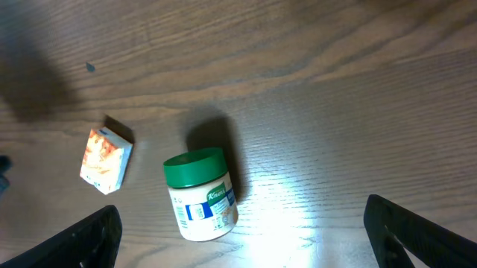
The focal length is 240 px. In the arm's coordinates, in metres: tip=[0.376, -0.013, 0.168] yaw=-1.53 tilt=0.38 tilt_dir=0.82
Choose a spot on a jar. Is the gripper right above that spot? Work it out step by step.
Jar: pixel (196, 172)
Where the gripper would land: (281, 139)
Error right in the image ≈ -0.074 m
Error up in the image ≈ -0.024 m
Image right, in the arm's axes = (cos(yaw), sin(yaw)) = (cos(-1.53), sin(-1.53)) = (0.041, -0.999)
Image up, in the arm's axes = (-sin(yaw), cos(yaw)) = (0.999, 0.041)
Move = error right · image right + error up · image up = -0.074 · (0.041, -0.999) + (-0.024) · (0.999, 0.041) = (-0.027, 0.073) m
New position = tip + move = (0.376, -0.013) + (-0.027, 0.073) = (0.349, 0.060) m
Length of the move = √((-0.027)² + 0.073²) = 0.078 m
Lined up (within 0.02 m)? 0.078 ≥ 0.02, so no
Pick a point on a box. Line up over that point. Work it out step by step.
Box: pixel (108, 148)
Where the gripper would land: (281, 139)
Error right in the image ≈ -0.207 m
Error up in the image ≈ -0.017 m
Image right, in the arm's axes = (cos(yaw), sin(yaw)) = (cos(-1.53), sin(-1.53)) = (0.041, -0.999)
Image up, in the arm's axes = (-sin(yaw), cos(yaw)) = (0.999, 0.041)
Move = error right · image right + error up · image up = -0.207 · (0.041, -0.999) + (-0.017) · (0.999, 0.041) = (-0.025, 0.206) m
New position = tip + move = (0.376, -0.013) + (-0.025, 0.206) = (0.351, 0.193) m
Length of the move = √((-0.025)² + 0.206²) = 0.208 m
Lined up already (within 0.02 m)? 0.208 ≥ 0.02, so no
